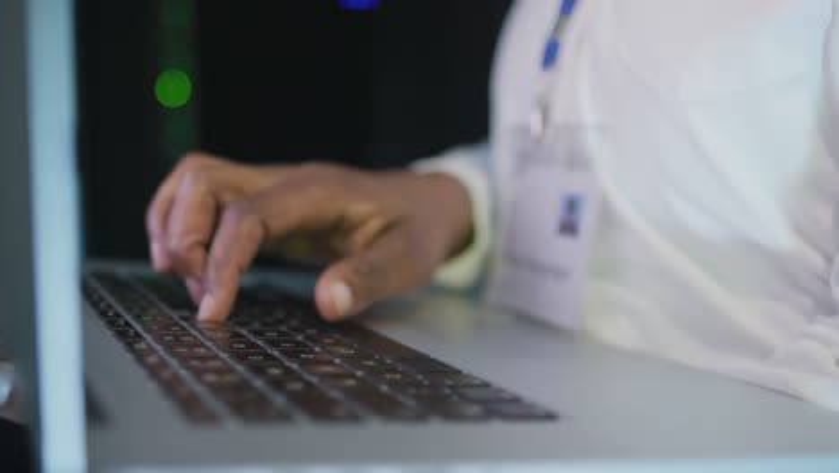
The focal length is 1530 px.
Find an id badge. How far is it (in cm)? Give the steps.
Location: (547, 226)
Endpoints: (540, 318), (558, 128)
Size in the image = √((558 − 540)² + (318 − 128)²) = 191 px
Physical size ≈ 10.0 cm
Distance = focal length × physical size ÷ size in the image = 1530 × 10.0 ÷ 191 = 80.1 cm
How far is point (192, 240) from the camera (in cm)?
77.6
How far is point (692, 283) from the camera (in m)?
0.711
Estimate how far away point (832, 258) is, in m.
0.654
